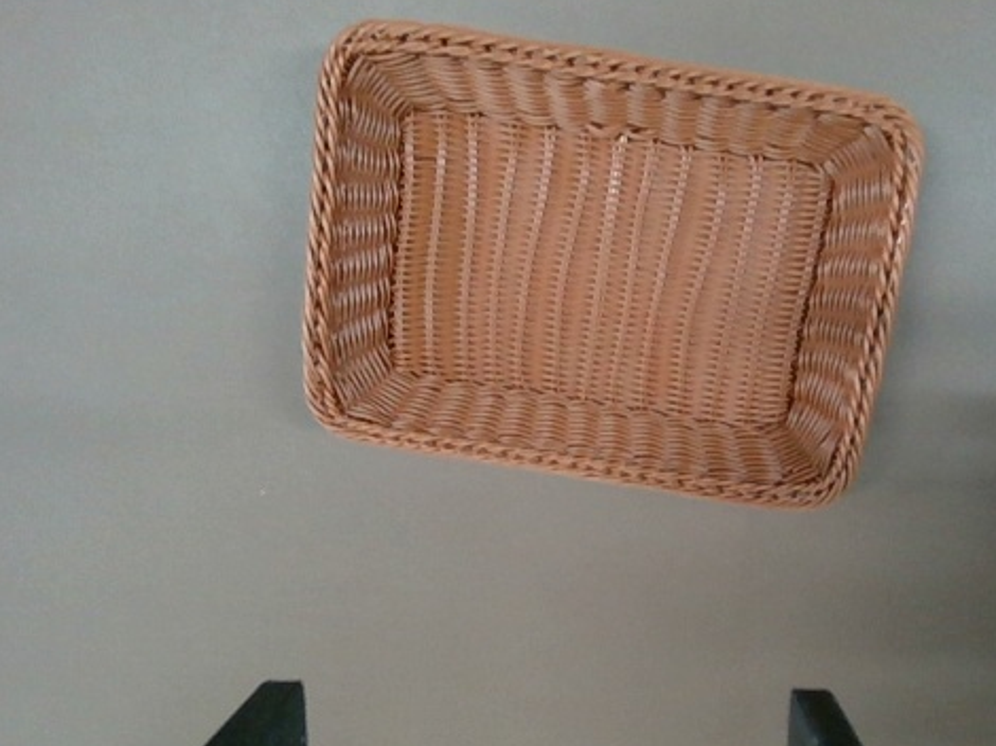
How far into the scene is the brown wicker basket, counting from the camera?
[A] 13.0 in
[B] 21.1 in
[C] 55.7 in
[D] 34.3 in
[B]
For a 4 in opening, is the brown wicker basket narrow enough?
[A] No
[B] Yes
[A]
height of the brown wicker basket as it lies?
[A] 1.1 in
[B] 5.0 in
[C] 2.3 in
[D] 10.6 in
[C]
